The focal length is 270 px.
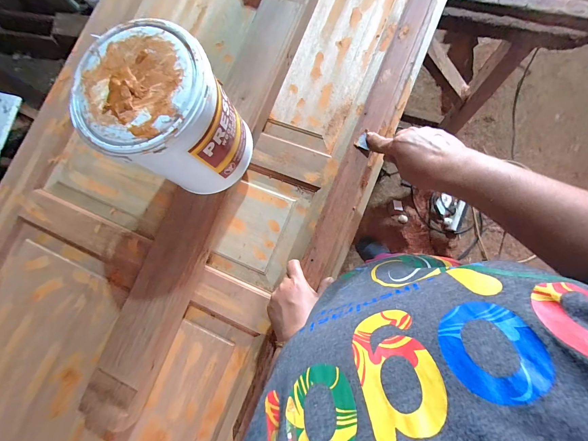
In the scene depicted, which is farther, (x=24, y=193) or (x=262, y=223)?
(x=24, y=193)

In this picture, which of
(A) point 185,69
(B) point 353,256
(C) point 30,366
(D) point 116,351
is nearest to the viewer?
(A) point 185,69

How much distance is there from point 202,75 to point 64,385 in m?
0.642

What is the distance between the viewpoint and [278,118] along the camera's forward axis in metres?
0.585

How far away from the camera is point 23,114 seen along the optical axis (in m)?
1.073

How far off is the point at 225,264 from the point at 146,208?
0.223m

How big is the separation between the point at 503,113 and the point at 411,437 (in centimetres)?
150.7

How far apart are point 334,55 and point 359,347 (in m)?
0.595

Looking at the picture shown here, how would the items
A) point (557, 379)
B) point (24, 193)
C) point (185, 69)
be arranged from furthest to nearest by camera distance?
point (24, 193), point (185, 69), point (557, 379)

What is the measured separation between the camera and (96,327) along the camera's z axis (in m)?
0.558

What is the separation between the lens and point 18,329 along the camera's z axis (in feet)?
1.873

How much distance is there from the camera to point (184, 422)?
0.500m

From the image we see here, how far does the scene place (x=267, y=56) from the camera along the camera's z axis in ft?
1.834

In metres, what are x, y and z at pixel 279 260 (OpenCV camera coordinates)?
(-0.029, 0.080, 0.536)

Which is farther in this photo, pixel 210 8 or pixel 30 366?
pixel 210 8

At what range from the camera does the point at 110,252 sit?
57.3cm

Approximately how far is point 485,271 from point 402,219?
1066 millimetres

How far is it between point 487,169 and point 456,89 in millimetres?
702

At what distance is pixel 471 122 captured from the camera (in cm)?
124.7

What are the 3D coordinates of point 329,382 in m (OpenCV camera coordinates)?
(0.027, 0.121, 0.203)

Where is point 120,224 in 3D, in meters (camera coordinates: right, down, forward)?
(-0.383, 0.009, 0.601)

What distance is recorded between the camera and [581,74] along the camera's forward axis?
3.899ft

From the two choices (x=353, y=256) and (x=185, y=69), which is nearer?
(x=185, y=69)
